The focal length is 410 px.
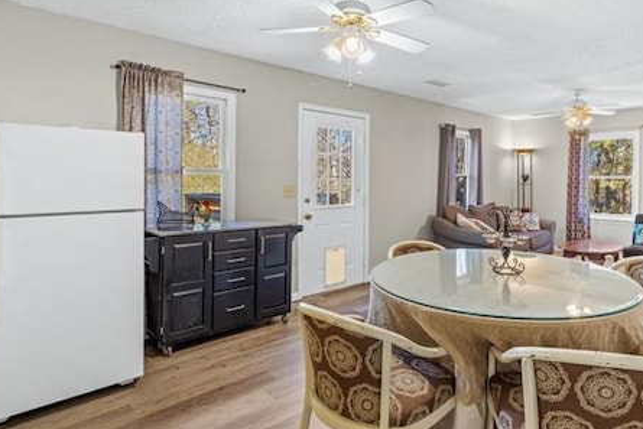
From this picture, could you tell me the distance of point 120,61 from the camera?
346 centimetres

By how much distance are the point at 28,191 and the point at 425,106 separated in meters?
4.86

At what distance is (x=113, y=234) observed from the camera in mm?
2781

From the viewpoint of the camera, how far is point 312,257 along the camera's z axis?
191 inches

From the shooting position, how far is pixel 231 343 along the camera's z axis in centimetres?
359

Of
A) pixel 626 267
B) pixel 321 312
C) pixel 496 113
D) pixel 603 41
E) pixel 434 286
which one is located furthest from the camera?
pixel 496 113

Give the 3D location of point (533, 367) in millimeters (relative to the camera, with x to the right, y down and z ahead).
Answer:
(701, 502, 1308)

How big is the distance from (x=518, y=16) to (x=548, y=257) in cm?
174

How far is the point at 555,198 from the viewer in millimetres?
7089

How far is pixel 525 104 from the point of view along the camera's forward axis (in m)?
5.96

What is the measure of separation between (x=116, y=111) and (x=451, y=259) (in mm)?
2851

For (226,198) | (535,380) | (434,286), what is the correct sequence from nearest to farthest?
(535,380)
(434,286)
(226,198)

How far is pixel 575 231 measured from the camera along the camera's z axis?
21.7 feet

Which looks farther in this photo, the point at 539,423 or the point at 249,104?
the point at 249,104

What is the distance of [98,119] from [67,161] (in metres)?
0.98

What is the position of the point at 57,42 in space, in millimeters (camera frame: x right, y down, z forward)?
(-1909, -1274, 3220)

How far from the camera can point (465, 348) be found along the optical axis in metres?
1.76

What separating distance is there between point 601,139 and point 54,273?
7.58 meters

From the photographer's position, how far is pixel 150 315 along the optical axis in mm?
3500

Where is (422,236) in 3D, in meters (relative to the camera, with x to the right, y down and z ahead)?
(1.54, 0.32, 6.06)

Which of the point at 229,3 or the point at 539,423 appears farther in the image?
the point at 229,3

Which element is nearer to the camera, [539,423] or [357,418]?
[539,423]

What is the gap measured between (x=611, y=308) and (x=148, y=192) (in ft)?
10.9
